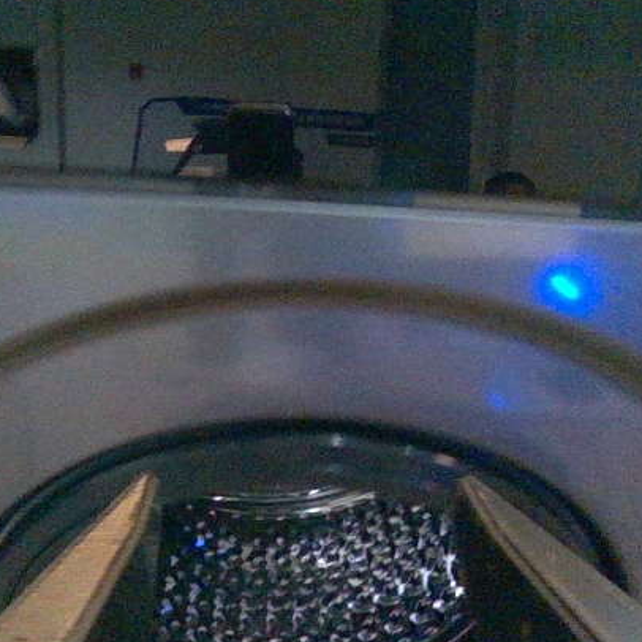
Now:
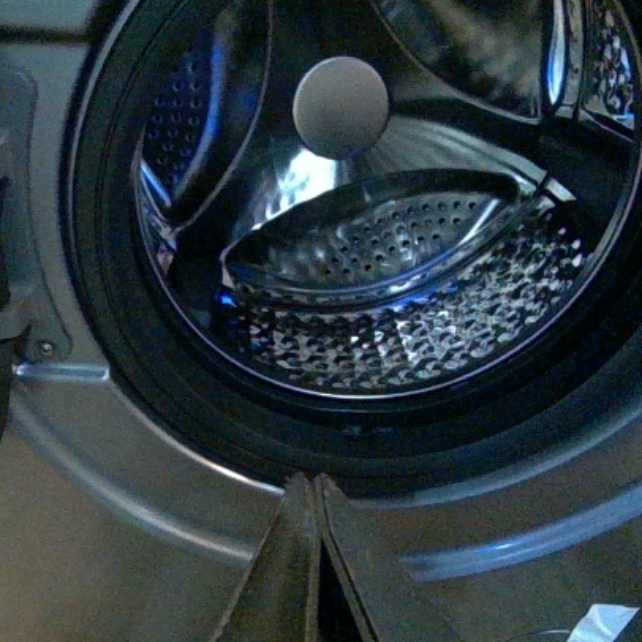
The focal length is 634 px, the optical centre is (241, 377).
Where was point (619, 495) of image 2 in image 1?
out of view
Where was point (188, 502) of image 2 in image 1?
out of view
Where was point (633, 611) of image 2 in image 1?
out of view
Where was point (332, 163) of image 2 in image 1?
hidden
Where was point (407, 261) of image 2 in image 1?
hidden
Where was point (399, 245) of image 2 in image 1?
hidden
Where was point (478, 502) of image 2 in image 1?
out of view
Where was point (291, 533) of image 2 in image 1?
on the gripper
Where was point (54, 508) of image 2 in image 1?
out of view
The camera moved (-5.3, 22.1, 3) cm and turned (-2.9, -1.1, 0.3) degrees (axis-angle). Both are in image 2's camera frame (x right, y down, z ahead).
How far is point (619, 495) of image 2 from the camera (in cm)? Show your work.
In image 1: out of view, so can't triangulate
Depth by eye ≈ 42.6 cm
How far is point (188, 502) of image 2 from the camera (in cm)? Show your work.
In image 1: out of view, so can't triangulate
Depth by eye ≈ 44.5 cm
